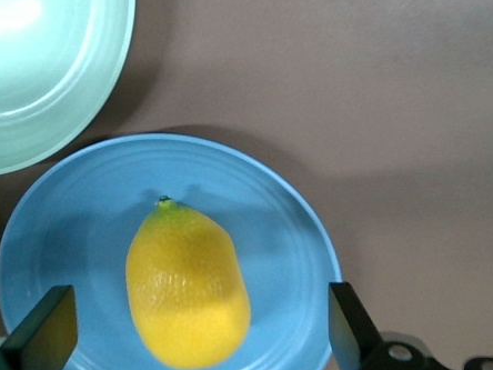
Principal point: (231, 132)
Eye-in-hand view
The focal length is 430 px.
Input: Output the position of the lemon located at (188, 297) minus the position of the fingertips, along camera axes x right, y down, z forward, in meters.
Output: -0.009, 0.016, 0.035
